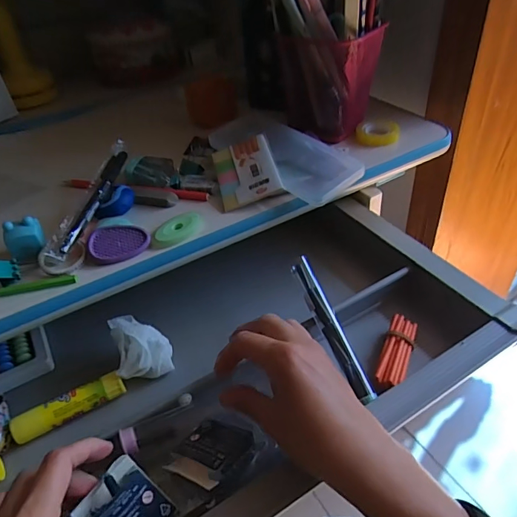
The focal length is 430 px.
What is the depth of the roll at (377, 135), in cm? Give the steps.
Opposite edges: (355, 135), (399, 131)
Physical span ≈ 5.1 cm
Apparent span = sqrt((399 - 355)^2 + (135 - 131)^2) = 44 px
Distance from the camera = focal length * physical span / apparent span = 430 * 5.1 / 44 = 49.8 cm
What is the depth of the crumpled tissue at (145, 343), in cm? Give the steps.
Opposite edges: (108, 320), (174, 368)
Physical span ≈ 7.6 cm
Apparent span = sqrt((174 - 108)^2 + (368 - 320)^2) = 82 px
Distance from the camera = focal length * physical span / apparent span = 430 * 7.6 / 82 = 39.9 cm
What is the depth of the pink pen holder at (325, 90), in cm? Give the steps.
Opposite edges: (386, 22), (291, 126)
Physical span ≈ 15.4 cm
Apparent span = sqrt((386 - 291)^2 + (126 - 22)^2) = 141 px
Distance from the camera = focal length * physical span / apparent span = 430 * 15.4 / 141 = 47.0 cm
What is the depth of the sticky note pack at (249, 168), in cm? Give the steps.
Opposite edges: (217, 182), (274, 162)
Physical span ≈ 5.9 cm
Apparent span = sqrt((274 - 217)^2 + (182 - 162)^2) = 60 px
Distance from the camera = focal length * physical span / apparent span = 430 * 5.9 / 60 = 42.3 cm
